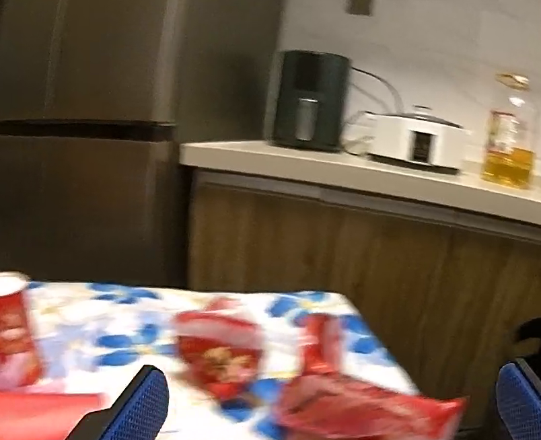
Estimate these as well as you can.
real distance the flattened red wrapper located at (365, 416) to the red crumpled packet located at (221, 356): 0.120 meters
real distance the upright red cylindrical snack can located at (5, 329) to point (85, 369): 0.087 meters
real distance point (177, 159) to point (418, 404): 0.818 meters
